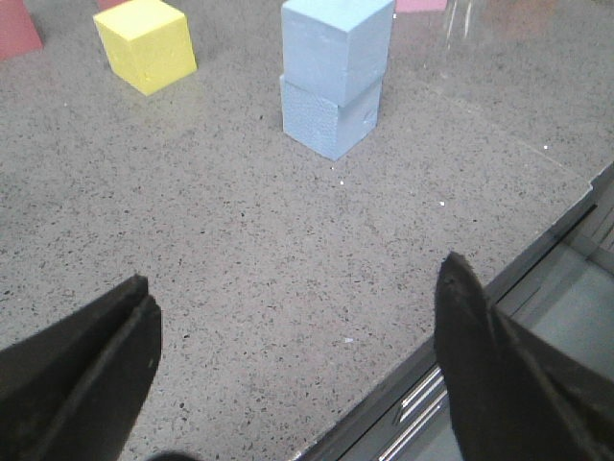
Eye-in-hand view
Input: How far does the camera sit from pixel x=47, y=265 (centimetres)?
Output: about 33.5 centimeters
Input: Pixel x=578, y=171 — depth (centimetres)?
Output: about 39.1 centimeters
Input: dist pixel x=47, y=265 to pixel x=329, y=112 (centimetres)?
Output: about 23.3 centimeters
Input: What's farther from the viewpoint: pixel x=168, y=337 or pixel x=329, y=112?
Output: pixel x=329, y=112
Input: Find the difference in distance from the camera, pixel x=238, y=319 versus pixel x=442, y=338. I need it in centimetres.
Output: about 19.8 centimeters
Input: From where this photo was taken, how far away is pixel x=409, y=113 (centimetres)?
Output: about 44.2 centimeters
